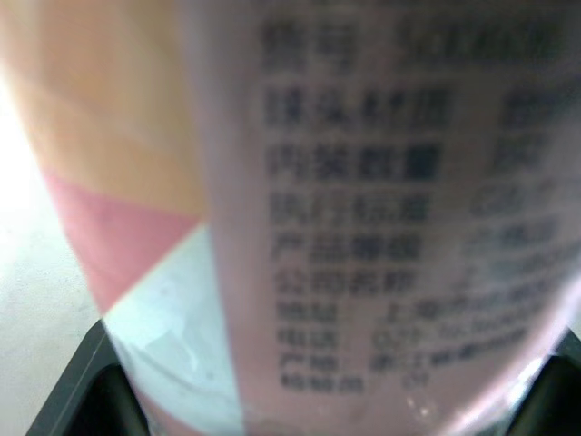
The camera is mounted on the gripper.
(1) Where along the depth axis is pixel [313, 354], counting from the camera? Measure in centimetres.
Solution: 5.2cm
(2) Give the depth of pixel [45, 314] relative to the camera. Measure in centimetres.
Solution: 11.0cm
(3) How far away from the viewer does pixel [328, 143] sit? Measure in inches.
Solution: 1.5in
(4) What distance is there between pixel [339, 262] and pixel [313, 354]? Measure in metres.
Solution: 0.018m
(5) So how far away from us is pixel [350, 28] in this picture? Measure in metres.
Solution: 0.035m
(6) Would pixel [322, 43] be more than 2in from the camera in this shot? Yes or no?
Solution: No
